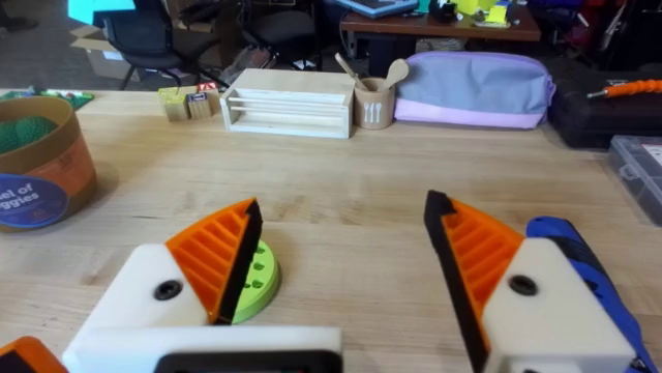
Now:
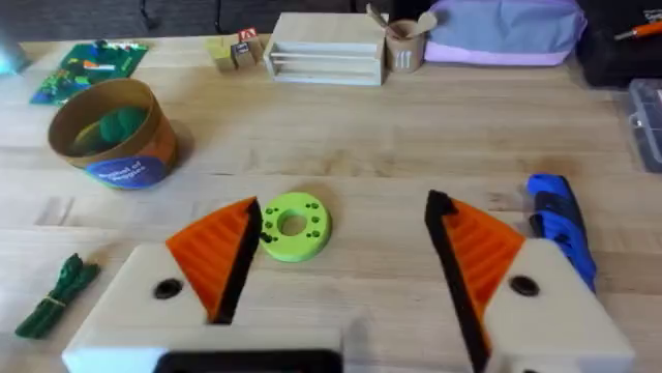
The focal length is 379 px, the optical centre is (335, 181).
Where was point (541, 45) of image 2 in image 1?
[514, 105]
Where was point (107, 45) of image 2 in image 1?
[46, 91]
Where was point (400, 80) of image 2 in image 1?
[370, 135]
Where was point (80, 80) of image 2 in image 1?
out of view
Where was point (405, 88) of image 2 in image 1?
[375, 142]
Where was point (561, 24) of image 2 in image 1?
[531, 86]
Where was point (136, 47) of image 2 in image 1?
[79, 95]
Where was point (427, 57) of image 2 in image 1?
[398, 115]
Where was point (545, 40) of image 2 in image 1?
[518, 101]
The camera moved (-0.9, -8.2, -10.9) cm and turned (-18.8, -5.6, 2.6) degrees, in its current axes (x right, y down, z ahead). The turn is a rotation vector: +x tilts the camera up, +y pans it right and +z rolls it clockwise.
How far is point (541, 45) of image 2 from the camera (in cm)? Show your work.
In image 1: (514, 105)
Lens distortion: small
Without the rotation = (514, 105) rotated by (18.8, 5.6, -2.6) degrees = (585, -60)
Parallax in y = -60 - 45 = -105 px
Pixels from centre = -60 - 181 = -241 px
Depth = (focal length * move down - pixels from centre * move ahead) / parallax = (379 * (-8.2) - (-241) * (-10.9)) / (-105) = (-3107.8 - 2626.9) / (-105) = -5734.7 / (-105) = 54.6 cm
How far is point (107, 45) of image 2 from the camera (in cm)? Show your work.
In image 1: (46, 91)
Lens distortion: small
Without the rotation = (46, 91) rotated by (18.8, 5.6, -2.6) degrees = (61, -30)
Parallax in y = -30 - 45 = -75 px
Pixels from centre = -30 - 181 = -211 px
Depth = (focal length * move down - pixels from centre * move ahead) / parallax = (379 * (-8.2) - (-211) * (-10.9)) / (-75) = (-3107.8 - 2299.9) / (-75) = -5407.7 / (-75) = 72.1 cm
